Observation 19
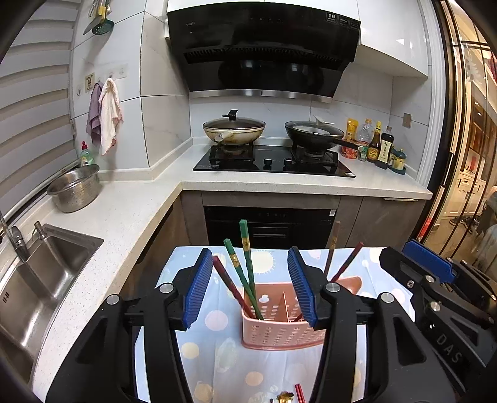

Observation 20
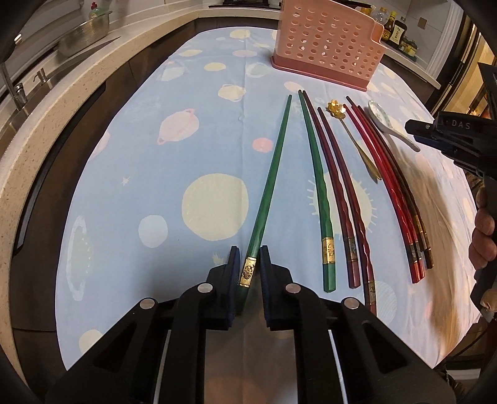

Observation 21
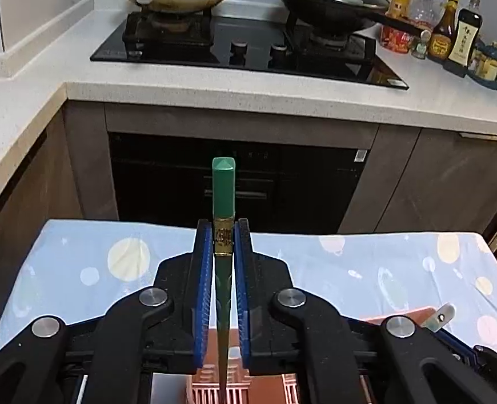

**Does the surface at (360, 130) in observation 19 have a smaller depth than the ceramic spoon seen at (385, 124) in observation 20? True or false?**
false

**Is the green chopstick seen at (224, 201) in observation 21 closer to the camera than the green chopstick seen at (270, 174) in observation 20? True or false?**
true

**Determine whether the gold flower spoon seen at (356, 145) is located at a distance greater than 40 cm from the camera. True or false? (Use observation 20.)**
false

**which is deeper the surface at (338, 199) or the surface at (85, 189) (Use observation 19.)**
the surface at (338, 199)

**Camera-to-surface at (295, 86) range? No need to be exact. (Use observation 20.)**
23 cm

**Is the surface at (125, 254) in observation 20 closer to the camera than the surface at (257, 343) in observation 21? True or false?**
false

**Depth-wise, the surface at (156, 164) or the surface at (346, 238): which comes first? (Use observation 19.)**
the surface at (156, 164)

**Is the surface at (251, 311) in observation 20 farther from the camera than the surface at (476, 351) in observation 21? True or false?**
false

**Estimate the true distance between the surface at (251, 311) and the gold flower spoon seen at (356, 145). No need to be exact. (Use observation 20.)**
19 cm

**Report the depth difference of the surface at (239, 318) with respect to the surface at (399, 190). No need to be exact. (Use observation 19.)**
-38 cm

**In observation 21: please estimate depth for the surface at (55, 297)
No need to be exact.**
34 cm

